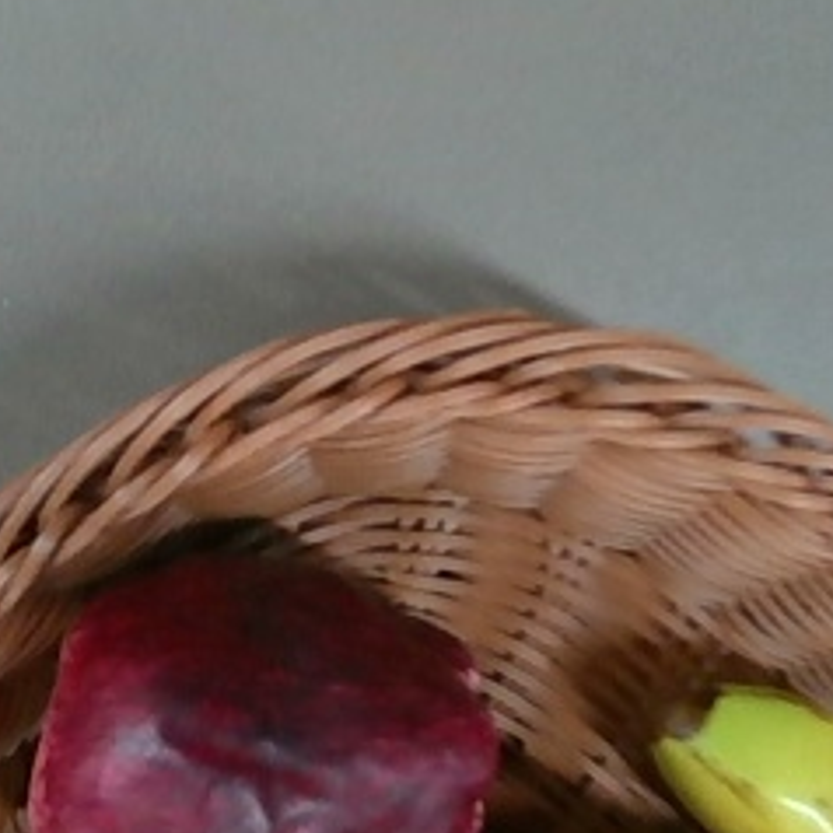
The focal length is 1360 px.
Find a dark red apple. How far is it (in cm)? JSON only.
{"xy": [264, 757], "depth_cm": 21.5}
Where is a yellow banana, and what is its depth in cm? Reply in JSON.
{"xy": [824, 810], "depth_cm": 26.4}
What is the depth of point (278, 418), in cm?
21.9
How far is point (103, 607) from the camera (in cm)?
23.0
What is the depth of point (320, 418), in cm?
21.5
